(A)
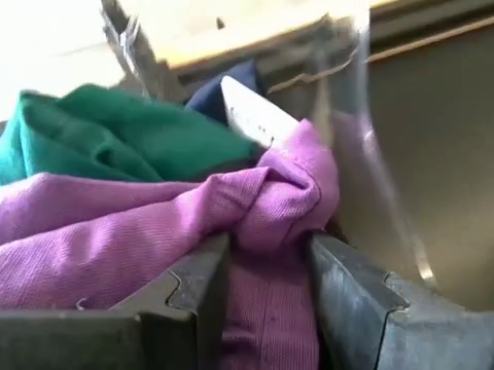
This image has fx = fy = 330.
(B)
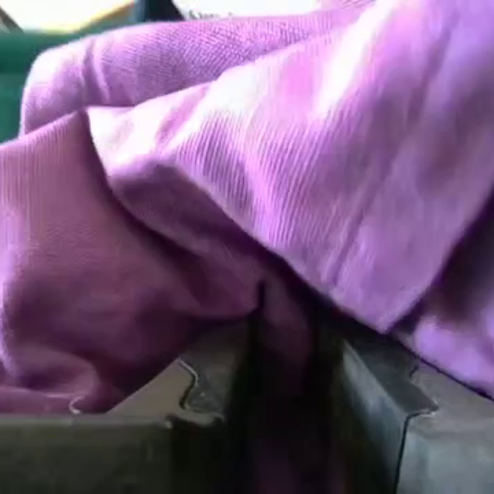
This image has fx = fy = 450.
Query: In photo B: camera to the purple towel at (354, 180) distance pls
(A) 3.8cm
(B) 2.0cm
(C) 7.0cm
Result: (C) 7.0cm
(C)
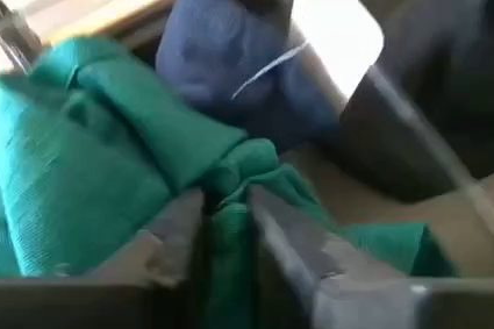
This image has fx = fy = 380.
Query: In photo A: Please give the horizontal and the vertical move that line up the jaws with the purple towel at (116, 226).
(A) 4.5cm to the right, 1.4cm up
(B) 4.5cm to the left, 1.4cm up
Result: (B) 4.5cm to the left, 1.4cm up
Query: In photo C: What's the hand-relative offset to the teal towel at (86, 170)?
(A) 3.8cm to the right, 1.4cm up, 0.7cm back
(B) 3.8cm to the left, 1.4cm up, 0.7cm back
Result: (B) 3.8cm to the left, 1.4cm up, 0.7cm back
